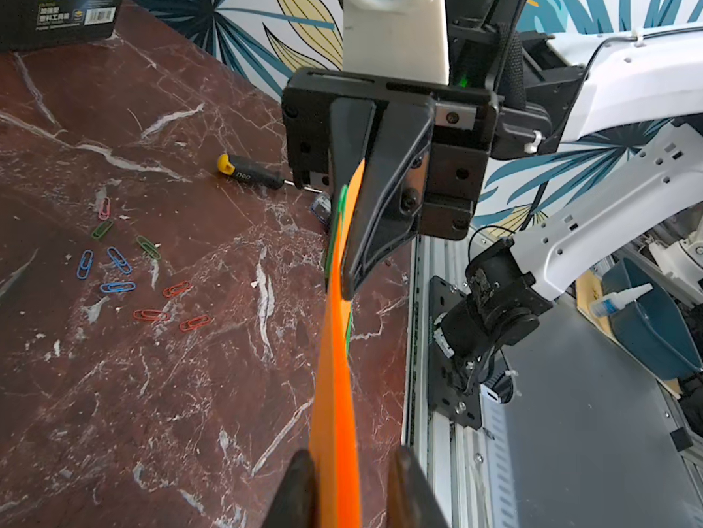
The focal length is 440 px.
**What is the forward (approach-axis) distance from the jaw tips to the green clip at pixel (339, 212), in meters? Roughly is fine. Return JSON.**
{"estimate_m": 0.09}

